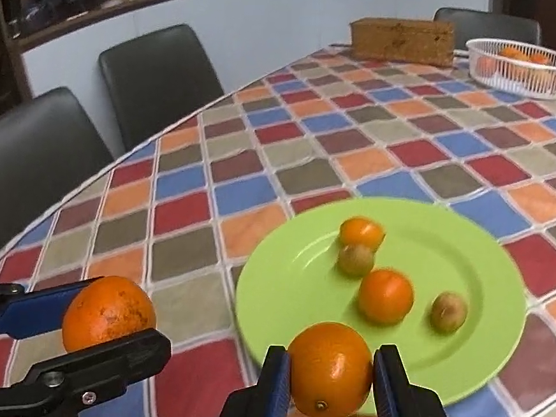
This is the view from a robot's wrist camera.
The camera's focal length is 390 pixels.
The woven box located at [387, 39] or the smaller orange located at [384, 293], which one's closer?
The smaller orange.
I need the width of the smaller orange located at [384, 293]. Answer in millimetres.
39mm.
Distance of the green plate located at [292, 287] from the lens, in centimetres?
30.9cm.
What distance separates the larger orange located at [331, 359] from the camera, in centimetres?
11.2cm.
